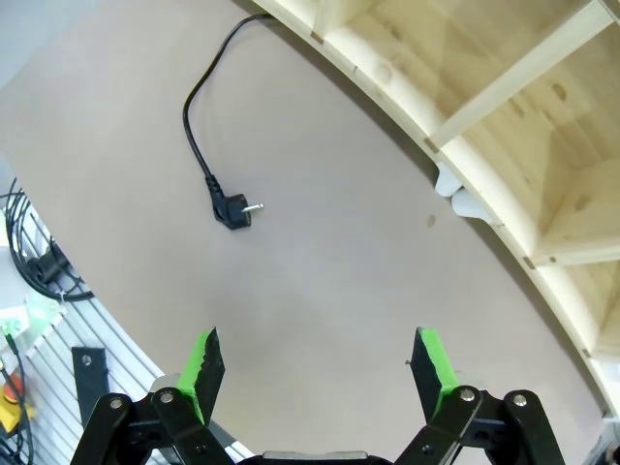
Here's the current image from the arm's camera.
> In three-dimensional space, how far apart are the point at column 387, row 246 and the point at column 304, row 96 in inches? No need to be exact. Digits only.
8
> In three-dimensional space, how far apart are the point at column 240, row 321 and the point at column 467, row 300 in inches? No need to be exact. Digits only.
11
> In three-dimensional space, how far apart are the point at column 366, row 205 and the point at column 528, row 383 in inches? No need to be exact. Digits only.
14
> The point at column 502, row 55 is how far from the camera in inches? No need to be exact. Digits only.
14
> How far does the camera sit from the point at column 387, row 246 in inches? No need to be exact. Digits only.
16
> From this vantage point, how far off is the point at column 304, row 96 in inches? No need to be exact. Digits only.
16
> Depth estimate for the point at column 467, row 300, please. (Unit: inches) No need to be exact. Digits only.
17
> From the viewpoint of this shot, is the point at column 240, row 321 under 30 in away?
yes
